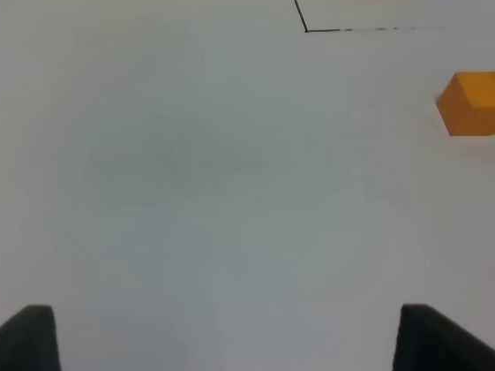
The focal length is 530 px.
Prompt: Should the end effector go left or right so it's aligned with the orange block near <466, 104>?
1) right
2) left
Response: 1

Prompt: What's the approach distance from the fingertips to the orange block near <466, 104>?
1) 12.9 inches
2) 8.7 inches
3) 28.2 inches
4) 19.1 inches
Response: 1

